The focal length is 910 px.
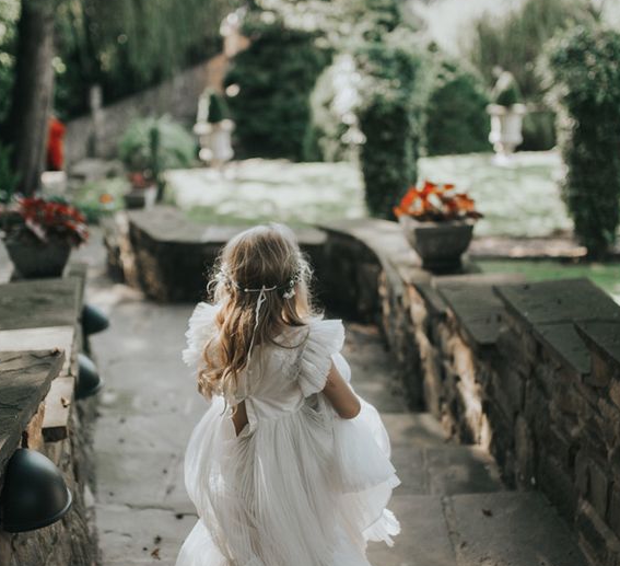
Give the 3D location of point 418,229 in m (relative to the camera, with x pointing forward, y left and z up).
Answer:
(5.47, -0.65, 0.32)

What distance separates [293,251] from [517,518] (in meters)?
1.53

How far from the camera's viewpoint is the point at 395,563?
331 centimetres

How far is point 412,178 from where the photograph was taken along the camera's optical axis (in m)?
9.09

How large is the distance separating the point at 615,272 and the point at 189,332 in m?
5.55

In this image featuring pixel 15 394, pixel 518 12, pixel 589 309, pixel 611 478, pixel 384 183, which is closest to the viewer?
pixel 15 394

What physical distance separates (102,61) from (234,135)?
3.05 meters

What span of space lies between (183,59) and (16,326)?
55.1 feet

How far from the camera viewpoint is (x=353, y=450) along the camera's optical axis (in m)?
2.65

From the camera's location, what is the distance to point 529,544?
3.26 m

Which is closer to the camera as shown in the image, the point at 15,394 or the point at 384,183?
the point at 15,394

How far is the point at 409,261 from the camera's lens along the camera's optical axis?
594 centimetres

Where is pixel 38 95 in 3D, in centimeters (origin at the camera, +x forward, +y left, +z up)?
(1157, 351, 242)

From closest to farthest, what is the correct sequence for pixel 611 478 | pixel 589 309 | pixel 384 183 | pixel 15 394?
pixel 15 394 → pixel 611 478 → pixel 589 309 → pixel 384 183

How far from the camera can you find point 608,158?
7.98 metres

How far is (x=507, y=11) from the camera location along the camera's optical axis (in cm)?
1517

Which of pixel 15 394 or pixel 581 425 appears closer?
pixel 15 394

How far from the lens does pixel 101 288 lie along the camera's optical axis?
8.62 m

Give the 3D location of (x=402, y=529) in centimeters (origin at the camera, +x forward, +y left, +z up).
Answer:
(351, -35, -93)

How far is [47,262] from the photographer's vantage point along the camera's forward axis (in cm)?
550

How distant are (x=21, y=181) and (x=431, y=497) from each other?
938 cm

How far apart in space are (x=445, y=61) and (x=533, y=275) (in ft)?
27.6
